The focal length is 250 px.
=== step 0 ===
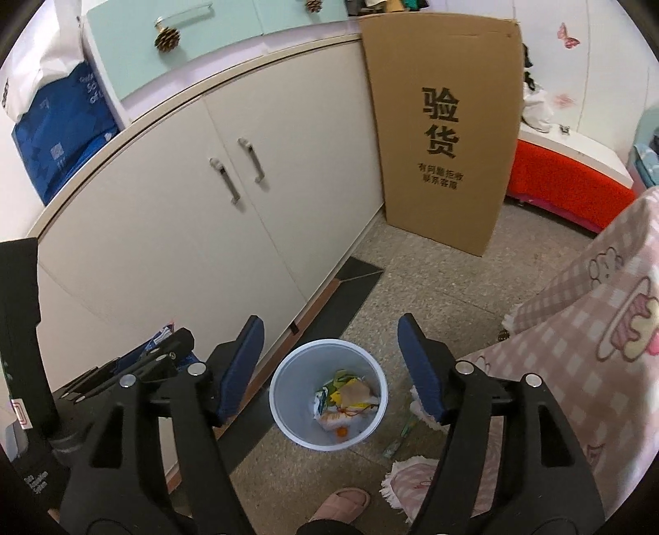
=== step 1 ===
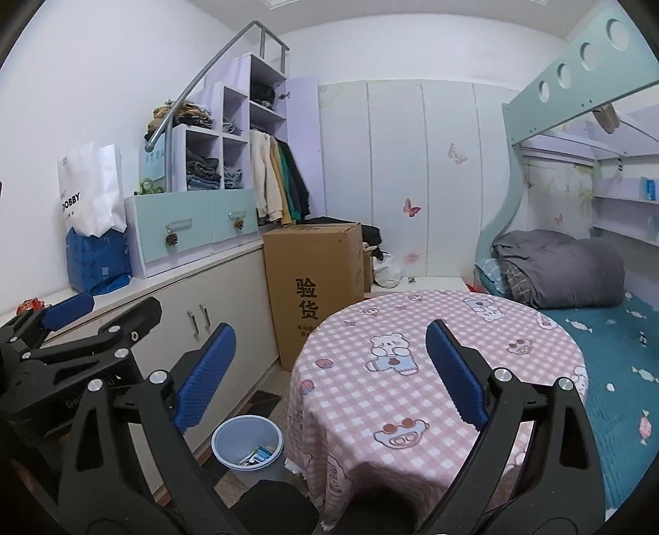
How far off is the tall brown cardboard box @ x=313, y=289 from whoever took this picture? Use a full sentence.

Judging by eye, the tall brown cardboard box @ x=313, y=289 is 121.0 cm from the camera.

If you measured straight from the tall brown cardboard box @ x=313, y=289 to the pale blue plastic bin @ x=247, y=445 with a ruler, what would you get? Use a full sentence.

The pale blue plastic bin @ x=247, y=445 lies at a distance from the tall brown cardboard box @ x=313, y=289 of about 77.8 cm.

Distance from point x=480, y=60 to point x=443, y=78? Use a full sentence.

The direct distance between point x=443, y=78 and point x=480, y=60 works out to 39.6 cm.

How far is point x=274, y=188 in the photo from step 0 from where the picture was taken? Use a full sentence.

The estimated depth of point x=274, y=188 in the photo from step 0 from the camera is 53.8 cm.

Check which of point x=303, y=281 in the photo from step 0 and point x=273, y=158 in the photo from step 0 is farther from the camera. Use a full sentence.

Measured from the camera, the farther of point x=303, y=281 in the photo from step 0 and point x=273, y=158 in the photo from step 0 is point x=303, y=281 in the photo from step 0.

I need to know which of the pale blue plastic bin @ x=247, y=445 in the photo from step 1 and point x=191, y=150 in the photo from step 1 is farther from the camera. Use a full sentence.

Of the two, the pale blue plastic bin @ x=247, y=445 in the photo from step 1 and point x=191, y=150 in the photo from step 1, the farther is point x=191, y=150 in the photo from step 1.

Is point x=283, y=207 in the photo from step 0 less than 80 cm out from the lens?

Yep

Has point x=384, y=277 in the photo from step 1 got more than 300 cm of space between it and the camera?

Nope

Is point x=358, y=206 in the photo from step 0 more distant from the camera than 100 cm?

Nope

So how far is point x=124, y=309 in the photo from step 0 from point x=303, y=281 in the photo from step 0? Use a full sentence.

Point x=303, y=281 in the photo from step 0 lies at a distance from point x=124, y=309 in the photo from step 0 of about 51.1 cm.

